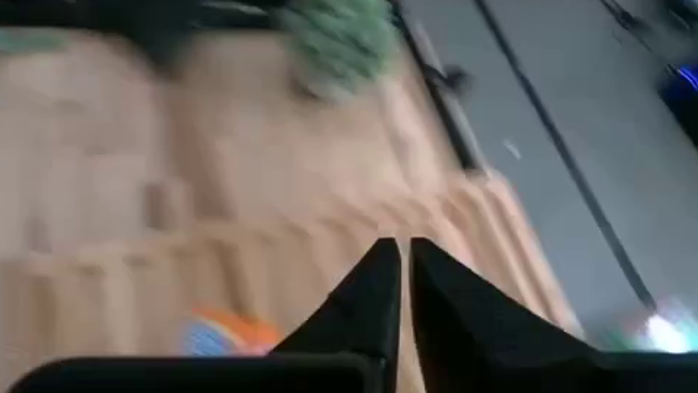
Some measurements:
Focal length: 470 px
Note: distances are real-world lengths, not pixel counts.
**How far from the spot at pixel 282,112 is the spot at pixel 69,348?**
0.390 m.

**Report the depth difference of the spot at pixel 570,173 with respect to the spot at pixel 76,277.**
1.724 m.

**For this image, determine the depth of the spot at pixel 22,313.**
0.273 m.

